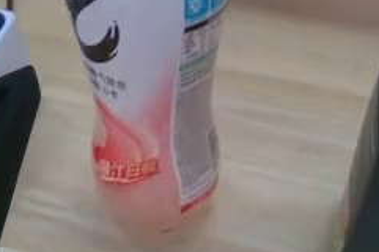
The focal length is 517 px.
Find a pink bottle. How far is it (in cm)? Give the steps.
Pixel: (143, 40)
Opposite edges: (73, 25), (220, 25)
Size in the image = 220 - 73 = 147 px
True size ≈ 5.6 cm
Distance from the camera = focal length · true size / size in the image = 517 · 5.6 / 147 = 19.7 cm
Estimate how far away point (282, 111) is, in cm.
36.3
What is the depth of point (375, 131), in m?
0.203
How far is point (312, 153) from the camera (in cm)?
33.6
